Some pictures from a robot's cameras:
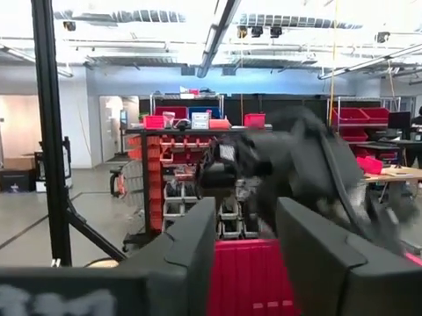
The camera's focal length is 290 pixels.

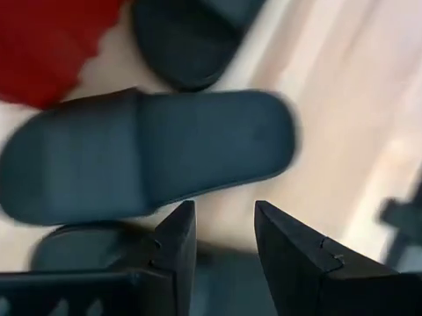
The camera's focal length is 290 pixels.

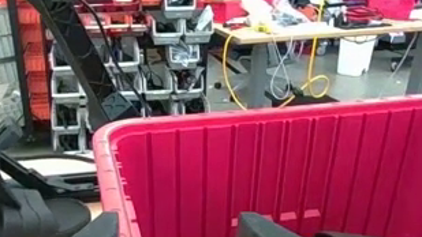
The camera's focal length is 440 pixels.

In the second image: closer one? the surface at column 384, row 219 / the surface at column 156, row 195 The surface at column 156, row 195.
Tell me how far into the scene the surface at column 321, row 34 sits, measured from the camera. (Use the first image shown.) 4.16 meters.
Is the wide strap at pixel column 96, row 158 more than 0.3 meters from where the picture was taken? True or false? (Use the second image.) False.
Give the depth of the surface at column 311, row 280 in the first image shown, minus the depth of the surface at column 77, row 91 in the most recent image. -2.16 meters.
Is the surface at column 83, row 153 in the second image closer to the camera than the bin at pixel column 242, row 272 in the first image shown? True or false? True.
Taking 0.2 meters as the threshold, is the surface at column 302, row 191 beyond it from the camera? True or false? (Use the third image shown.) True.
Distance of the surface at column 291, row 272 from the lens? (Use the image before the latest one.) 0.07 meters.
